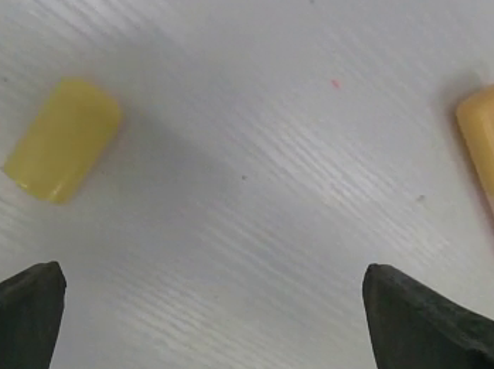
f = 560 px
### how far is the stubby pale yellow plastic cap @ (78,122) in front of gripper along the direction its pointing
A) 27 mm
B) 57 mm
B

### how much left or right till im lined up with the stubby pale yellow plastic cap @ (78,122)
A) left 45 mm
B) right 45 mm
A

